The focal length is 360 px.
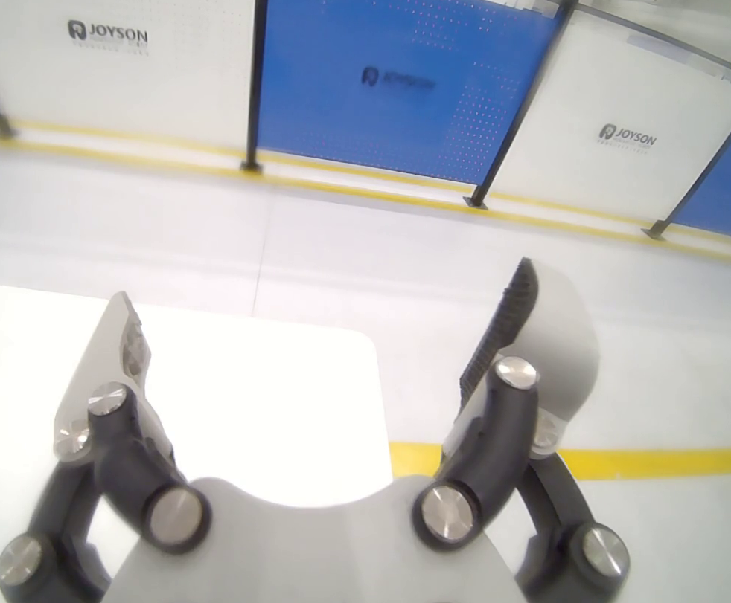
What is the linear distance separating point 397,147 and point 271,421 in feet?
6.606

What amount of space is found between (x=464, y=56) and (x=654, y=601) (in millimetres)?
2239

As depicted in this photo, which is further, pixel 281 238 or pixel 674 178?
pixel 674 178

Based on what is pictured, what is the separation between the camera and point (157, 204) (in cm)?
160.4

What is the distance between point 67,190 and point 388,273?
159.3 cm

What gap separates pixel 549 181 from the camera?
2364mm

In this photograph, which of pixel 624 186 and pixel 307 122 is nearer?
pixel 307 122

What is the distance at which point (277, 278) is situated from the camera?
1.461 metres

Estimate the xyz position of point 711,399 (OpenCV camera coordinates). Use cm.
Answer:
(146.5, 41.7, 160.1)

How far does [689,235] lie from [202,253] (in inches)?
131.70

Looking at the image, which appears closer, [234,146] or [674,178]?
[234,146]

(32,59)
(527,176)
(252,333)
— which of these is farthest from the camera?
(527,176)

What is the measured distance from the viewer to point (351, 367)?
1.501 feet

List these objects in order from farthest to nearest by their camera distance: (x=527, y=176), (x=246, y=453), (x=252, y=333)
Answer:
(x=527, y=176)
(x=252, y=333)
(x=246, y=453)

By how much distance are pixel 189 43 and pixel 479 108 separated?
1585mm

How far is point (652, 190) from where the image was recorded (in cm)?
248.3

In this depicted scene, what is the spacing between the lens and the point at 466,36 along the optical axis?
172.3 centimetres

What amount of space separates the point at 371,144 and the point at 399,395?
148.6 cm

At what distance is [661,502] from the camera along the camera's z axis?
1226 millimetres

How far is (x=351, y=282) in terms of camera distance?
1.558 meters

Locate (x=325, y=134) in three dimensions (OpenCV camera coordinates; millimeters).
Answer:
(-225, -964, 1986)

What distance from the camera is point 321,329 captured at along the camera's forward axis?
1.593 feet

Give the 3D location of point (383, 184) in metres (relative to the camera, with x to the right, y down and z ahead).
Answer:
(0.113, -0.726, 2.195)
